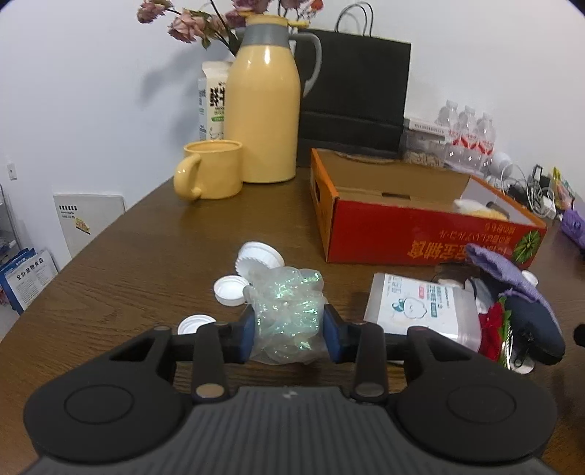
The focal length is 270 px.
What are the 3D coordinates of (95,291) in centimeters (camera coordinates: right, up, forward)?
(-18.6, -4.5, 20.9)

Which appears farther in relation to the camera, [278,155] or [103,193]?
[103,193]

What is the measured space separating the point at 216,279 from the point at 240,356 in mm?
156

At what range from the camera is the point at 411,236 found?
258 millimetres

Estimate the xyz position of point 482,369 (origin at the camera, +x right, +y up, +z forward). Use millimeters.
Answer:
(54, -36, 57)

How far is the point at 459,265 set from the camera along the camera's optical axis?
0.932 ft

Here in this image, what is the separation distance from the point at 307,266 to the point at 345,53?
0.49m

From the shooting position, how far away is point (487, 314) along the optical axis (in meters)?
0.16

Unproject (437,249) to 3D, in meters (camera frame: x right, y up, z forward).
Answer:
(0.160, -0.006, 0.269)

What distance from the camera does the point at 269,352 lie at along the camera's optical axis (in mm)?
133

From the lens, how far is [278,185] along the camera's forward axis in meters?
0.47

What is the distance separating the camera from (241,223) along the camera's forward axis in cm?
34.2

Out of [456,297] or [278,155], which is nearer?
[456,297]

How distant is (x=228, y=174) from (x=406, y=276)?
0.944ft

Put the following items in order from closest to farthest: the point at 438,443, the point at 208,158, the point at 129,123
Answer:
the point at 438,443 < the point at 208,158 < the point at 129,123

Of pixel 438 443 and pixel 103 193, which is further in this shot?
pixel 103 193

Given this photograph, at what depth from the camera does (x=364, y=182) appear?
1.517 feet

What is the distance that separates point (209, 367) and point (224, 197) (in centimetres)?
36.6

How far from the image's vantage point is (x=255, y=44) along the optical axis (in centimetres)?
37.1

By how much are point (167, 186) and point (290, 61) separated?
0.31 m

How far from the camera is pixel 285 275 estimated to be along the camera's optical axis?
155 millimetres

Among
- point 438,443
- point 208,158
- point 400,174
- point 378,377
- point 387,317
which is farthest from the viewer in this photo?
point 400,174

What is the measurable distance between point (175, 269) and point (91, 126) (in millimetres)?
823
